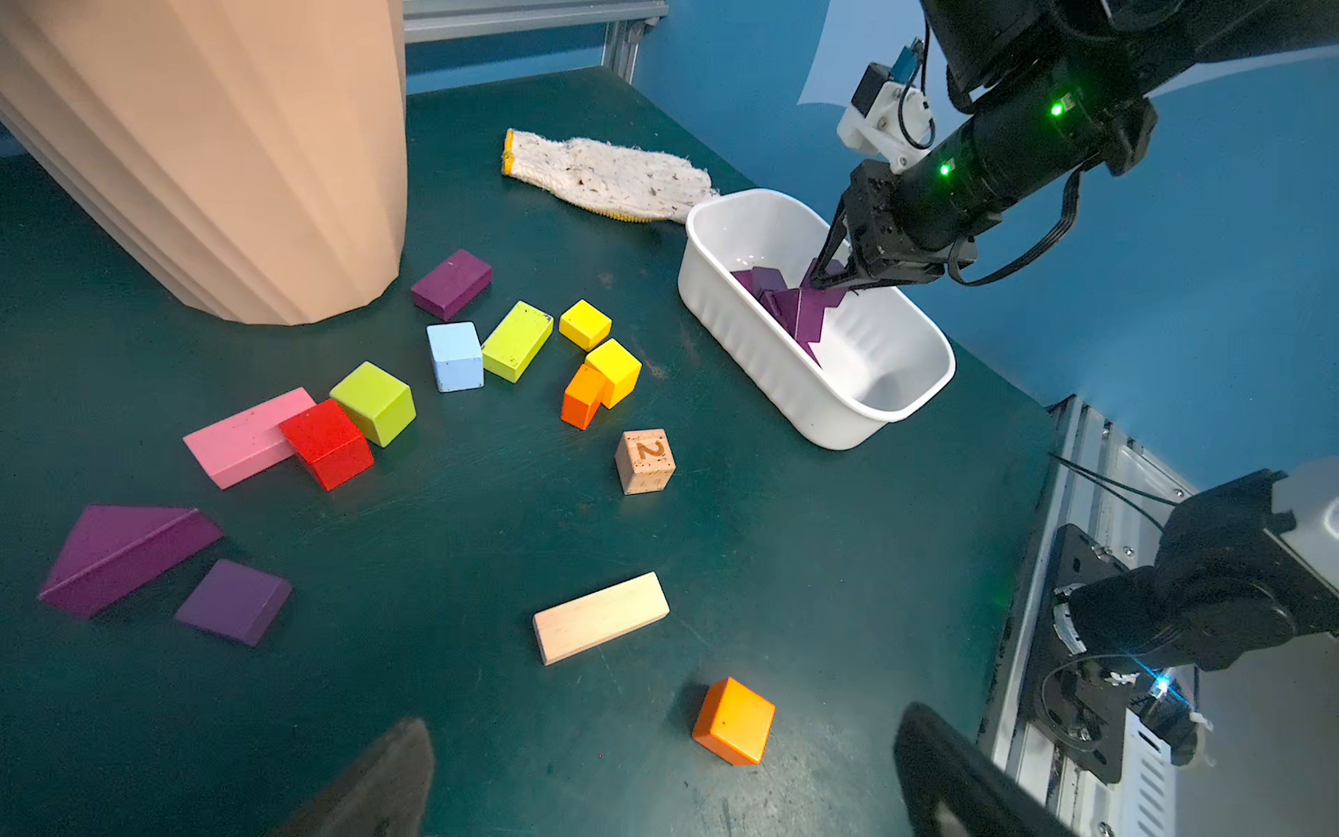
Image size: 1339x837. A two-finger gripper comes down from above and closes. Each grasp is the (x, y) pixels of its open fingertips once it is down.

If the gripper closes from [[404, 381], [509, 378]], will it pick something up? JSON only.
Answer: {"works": true}

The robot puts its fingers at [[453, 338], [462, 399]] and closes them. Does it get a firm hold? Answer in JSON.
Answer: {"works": true}

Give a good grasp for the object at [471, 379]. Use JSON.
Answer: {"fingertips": [[416, 372], [496, 363]]}

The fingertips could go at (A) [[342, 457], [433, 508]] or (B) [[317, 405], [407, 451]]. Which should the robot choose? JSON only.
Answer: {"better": "B", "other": "finger_hits_object"}

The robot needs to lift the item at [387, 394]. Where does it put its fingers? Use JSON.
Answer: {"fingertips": [[274, 454], [430, 409]]}

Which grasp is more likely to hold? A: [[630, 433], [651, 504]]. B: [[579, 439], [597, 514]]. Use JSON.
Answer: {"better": "A", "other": "misses"}

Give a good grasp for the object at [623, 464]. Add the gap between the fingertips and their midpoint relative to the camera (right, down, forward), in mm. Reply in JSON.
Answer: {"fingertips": [[591, 466], [687, 471]], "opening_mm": 68, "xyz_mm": [-13, 9, 323]}

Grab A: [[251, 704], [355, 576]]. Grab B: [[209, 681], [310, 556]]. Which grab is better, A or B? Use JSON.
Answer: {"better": "B", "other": "misses"}

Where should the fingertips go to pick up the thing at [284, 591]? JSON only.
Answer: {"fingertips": [[184, 587], [297, 624]]}

